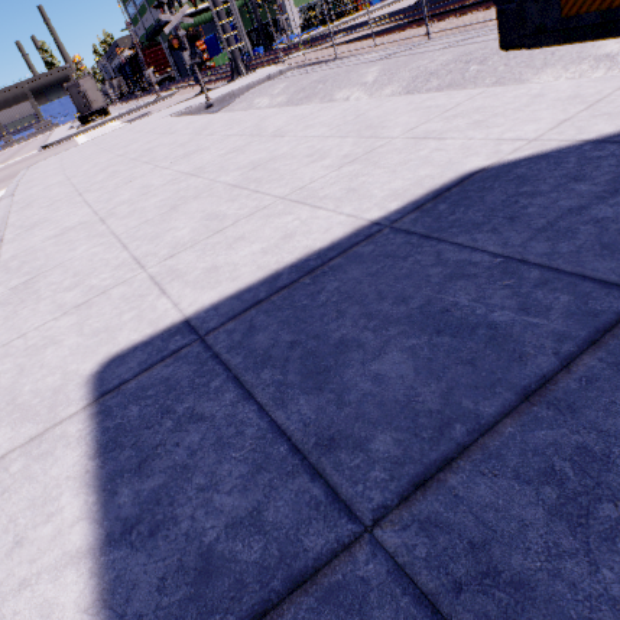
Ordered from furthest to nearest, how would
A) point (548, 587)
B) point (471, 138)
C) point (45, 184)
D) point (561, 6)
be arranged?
point (45, 184), point (471, 138), point (561, 6), point (548, 587)

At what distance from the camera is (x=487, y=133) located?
3.51 m

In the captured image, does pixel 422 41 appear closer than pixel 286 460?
No

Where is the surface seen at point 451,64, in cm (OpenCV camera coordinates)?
(218, -383, 723)

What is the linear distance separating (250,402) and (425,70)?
760cm

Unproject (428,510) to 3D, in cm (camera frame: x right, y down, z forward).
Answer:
(30, 52, 124)

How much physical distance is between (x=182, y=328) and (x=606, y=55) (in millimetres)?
5503

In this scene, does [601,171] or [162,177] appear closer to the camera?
[601,171]

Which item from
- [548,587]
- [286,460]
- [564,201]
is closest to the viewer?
[548,587]

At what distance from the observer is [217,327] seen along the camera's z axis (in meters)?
2.37

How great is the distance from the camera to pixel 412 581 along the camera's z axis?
1.11 meters

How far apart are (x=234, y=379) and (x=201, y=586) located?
2.75 ft

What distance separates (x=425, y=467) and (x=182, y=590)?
744 mm

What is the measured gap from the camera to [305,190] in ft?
12.4

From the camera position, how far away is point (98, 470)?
1.74 metres

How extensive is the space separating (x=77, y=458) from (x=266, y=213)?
2.32 m

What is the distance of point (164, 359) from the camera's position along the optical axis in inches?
89.3

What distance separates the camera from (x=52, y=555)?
1.47 m

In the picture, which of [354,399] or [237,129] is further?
[237,129]

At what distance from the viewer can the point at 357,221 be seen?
9.56 feet

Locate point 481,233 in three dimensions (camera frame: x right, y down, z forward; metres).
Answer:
(0.84, -0.38, 2.32)

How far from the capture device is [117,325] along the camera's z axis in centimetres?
276

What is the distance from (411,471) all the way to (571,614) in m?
0.46
